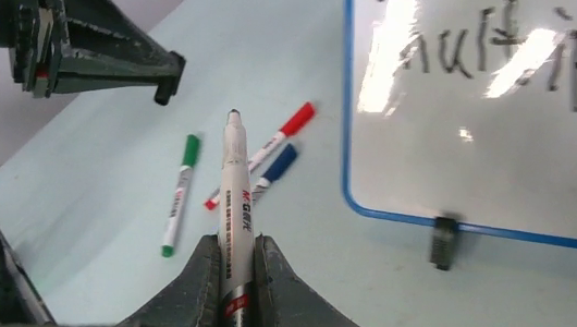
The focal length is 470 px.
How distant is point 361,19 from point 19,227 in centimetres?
44.0

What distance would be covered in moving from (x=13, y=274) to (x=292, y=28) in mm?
416

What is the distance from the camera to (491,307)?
0.979 feet

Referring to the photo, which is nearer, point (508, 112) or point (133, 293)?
point (508, 112)

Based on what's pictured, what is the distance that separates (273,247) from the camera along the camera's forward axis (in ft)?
0.42

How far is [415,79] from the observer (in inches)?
12.39

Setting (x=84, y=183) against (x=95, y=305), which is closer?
(x=95, y=305)

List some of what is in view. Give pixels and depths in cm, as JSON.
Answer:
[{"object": "white uncapped marker", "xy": [235, 186], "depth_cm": 14.1}]

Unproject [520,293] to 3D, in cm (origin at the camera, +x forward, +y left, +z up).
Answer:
(29.9, -14.3, -8.1)

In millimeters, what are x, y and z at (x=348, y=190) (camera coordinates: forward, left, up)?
(351, -43, -20)

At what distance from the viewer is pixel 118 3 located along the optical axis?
27.94 inches

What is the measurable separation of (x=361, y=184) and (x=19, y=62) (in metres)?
0.24

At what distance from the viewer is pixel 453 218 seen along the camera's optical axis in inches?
12.55

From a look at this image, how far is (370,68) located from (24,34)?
216 mm

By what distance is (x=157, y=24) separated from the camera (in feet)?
2.31

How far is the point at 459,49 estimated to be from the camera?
0.981ft

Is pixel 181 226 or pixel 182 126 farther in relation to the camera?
pixel 182 126

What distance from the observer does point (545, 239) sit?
0.29 meters
